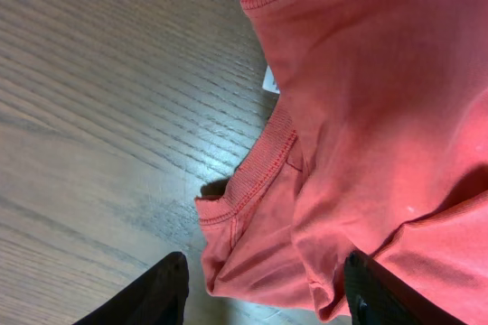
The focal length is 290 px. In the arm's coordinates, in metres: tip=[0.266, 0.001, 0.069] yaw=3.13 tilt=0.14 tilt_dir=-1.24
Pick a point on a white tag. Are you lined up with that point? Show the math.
White tag: pixel (269, 84)
Spot straight below the gripper: (271, 179)
Offset right in the image ~ -0.003 m
Offset up in the image ~ 0.052 m
Image right, in the arm's axes = (cos(yaw), sin(yaw)) = (cos(3.13), sin(3.13)) = (-1.000, 0.012)
Image up, in the arm's axes = (-sin(yaw), cos(yaw)) = (-0.012, -1.000)
Move = offset right * image right + offset up * image up = -0.003 * (-1.000, 0.012) + 0.052 * (-0.012, -1.000) = (0.002, -0.052) m
Goal = tip + move = (0.266, 0.001) + (0.002, -0.052) = (0.268, -0.051) m
Distance to move = sqrt(0.002**2 + (-0.052)**2) = 0.052 m
Lined up (within 0.02 m)? 0.052 >= 0.02, so no
